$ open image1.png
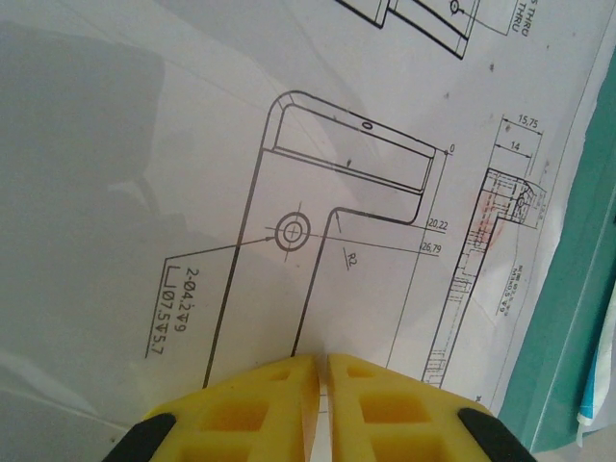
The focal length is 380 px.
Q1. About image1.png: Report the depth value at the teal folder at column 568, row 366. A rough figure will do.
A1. From the lens, the teal folder at column 568, row 366 is about 16 cm away.

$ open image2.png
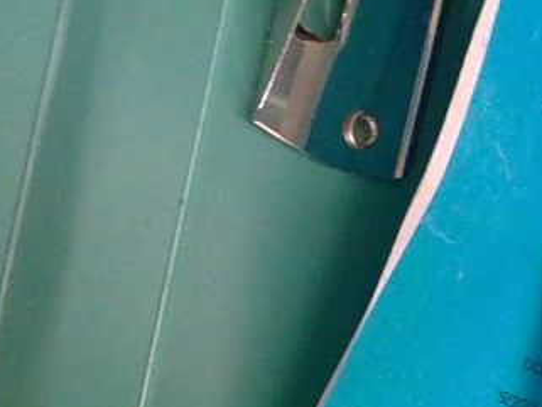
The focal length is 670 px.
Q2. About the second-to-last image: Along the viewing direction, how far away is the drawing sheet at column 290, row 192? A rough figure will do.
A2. Looking through the camera, the drawing sheet at column 290, row 192 is about 7 cm away.

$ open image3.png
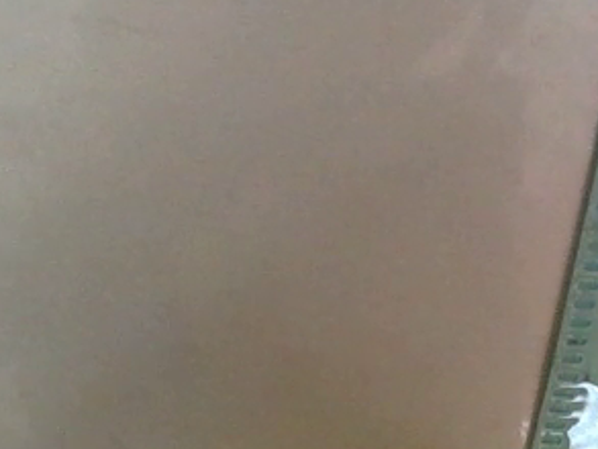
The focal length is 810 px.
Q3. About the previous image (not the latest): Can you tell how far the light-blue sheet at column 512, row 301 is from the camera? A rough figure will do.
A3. The camera sees the light-blue sheet at column 512, row 301 at a depth of 11 cm.

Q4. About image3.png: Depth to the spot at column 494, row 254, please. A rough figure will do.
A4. The spot at column 494, row 254 lies at roughly 7 cm from the camera.

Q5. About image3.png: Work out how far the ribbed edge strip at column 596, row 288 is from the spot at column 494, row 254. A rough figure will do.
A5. The vector from the ribbed edge strip at column 596, row 288 to the spot at column 494, row 254 has a length of 1 cm.

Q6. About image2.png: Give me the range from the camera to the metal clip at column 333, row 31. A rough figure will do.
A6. In camera coordinates, the metal clip at column 333, row 31 has a depth of 10 cm.

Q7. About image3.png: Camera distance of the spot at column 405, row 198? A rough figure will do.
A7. The z-distance from the camera to the spot at column 405, row 198 is 7 cm.

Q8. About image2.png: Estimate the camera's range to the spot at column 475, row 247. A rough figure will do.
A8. The distance from the camera to the spot at column 475, row 247 is 11 cm.

